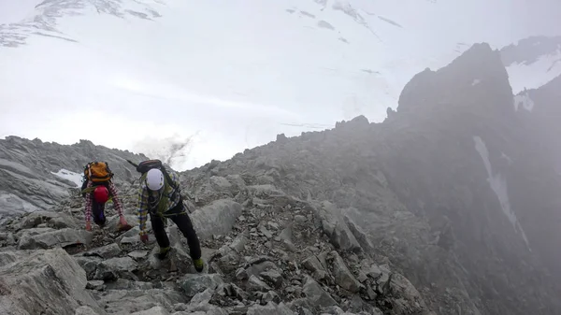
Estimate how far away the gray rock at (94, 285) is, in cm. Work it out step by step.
Endpoints: (86, 284), (105, 285)
True size ~ 31.4 cm
Apparent size = sqrt((105 - 86)**2 + (285 - 284)**2) = 19 px
Focal length ~ 350 px
Distance = focal length * true size / apparent size = 350 * 31.4 / 19 = 578.4 cm
